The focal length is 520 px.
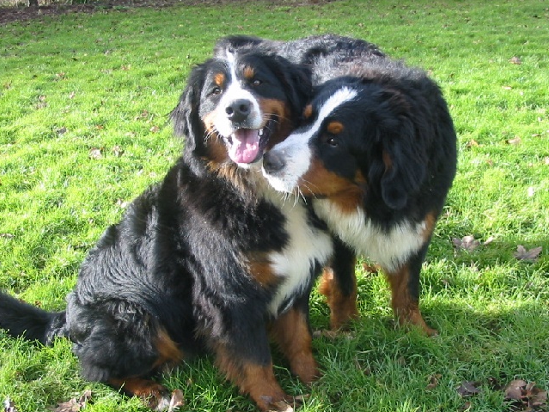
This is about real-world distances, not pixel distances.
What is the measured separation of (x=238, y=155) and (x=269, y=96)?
0.40m

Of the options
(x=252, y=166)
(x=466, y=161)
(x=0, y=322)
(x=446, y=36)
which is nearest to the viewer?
(x=252, y=166)

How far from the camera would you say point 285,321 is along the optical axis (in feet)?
9.89

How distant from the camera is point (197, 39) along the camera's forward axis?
11.9 metres

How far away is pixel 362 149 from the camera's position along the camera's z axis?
107 inches

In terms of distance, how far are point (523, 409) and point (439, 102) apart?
5.66 feet

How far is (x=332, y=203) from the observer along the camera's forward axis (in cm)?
284

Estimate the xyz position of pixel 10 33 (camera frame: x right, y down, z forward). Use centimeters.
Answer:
(-678, -445, 1352)

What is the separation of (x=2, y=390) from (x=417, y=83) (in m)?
2.87

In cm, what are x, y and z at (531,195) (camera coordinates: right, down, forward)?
(228, -10, 457)

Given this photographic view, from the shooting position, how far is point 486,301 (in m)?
3.45

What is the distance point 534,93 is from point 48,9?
52.9 feet

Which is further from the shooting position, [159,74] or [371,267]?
[159,74]

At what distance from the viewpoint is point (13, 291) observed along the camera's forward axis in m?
3.86

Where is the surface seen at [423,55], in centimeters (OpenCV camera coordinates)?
(265, -267, 918)

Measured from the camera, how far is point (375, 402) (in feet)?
8.86

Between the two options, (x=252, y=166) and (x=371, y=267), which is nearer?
(x=252, y=166)

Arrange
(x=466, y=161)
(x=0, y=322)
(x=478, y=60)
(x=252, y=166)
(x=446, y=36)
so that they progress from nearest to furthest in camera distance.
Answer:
(x=252, y=166) → (x=0, y=322) → (x=466, y=161) → (x=478, y=60) → (x=446, y=36)

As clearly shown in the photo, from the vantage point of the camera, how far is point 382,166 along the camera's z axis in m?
2.69

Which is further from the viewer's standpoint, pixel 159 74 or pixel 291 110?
pixel 159 74

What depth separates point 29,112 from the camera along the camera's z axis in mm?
7451

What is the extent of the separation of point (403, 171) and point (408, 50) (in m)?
7.78

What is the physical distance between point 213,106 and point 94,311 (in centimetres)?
130
